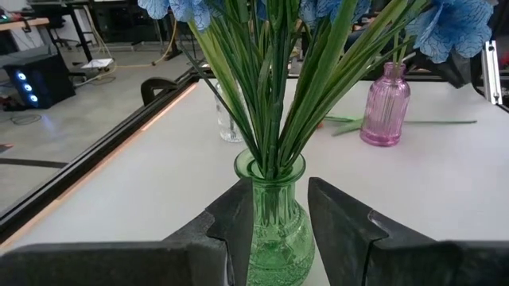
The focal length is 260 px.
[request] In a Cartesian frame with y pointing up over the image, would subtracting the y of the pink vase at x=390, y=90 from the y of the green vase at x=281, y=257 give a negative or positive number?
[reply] negative
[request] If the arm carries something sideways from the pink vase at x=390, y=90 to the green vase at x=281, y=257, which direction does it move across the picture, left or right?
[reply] left
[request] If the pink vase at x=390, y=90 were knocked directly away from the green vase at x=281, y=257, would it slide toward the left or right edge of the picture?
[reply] right
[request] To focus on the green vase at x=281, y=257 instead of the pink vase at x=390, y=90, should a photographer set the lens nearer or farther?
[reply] nearer
